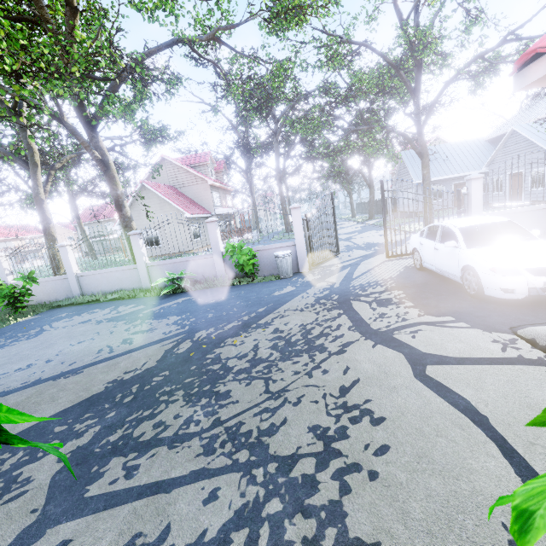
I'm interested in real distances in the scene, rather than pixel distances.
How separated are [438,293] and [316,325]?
3.02 m

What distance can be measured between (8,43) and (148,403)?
8008 mm

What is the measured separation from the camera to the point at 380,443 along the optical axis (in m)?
2.63

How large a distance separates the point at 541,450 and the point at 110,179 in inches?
563

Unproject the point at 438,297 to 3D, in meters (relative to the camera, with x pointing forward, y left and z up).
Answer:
(5.98, -3.62, -0.53)

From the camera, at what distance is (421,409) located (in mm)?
2965

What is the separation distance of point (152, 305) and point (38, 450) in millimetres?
6145

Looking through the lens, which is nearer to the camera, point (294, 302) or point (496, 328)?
point (496, 328)

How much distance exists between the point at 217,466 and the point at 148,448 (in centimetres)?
91

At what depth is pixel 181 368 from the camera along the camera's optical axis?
4668 millimetres

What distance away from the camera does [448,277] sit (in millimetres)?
7184

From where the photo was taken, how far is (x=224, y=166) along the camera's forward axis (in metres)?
33.2

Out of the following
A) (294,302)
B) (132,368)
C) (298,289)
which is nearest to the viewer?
(132,368)

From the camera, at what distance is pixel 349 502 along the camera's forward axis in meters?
2.15

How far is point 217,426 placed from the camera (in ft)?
10.5

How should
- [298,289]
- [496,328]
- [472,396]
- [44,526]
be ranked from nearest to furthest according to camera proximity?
[44,526] → [472,396] → [496,328] → [298,289]

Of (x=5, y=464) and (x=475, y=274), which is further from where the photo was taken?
(x=475, y=274)

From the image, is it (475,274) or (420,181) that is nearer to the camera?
(475,274)

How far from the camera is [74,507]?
2.48 m

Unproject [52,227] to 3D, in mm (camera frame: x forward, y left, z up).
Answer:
(13805, 11152, 2308)

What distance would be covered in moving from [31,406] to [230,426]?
347cm

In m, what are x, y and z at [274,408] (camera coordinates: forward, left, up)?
(3.35, -0.02, -1.66)

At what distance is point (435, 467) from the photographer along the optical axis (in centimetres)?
231
